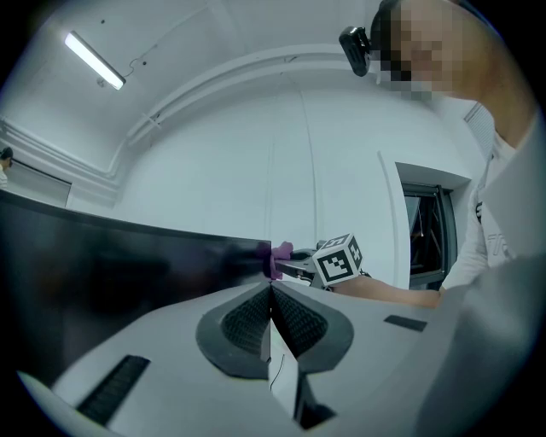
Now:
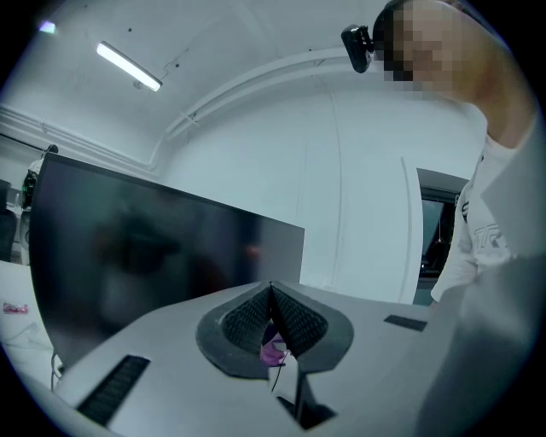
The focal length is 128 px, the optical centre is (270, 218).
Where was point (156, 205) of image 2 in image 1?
moved
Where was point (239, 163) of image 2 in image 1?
[200, 166]
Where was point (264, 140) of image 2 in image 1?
[228, 139]
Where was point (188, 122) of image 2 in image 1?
[150, 124]
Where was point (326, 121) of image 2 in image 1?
[296, 118]
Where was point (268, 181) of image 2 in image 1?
[232, 184]
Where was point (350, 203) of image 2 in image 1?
[327, 204]
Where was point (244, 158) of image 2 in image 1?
[206, 160]
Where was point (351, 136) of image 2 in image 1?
[323, 131]
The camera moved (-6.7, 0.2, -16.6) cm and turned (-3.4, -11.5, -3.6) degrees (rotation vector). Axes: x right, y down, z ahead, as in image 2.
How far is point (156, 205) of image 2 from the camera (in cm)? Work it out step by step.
Match in image 1: it moved, so can't triangulate
Estimated depth ≈ 11.9 cm
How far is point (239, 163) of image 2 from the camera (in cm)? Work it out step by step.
Match in image 1: (200, 166)
Lens distortion: too large to triangulate
Estimated depth ≈ 142.4 cm
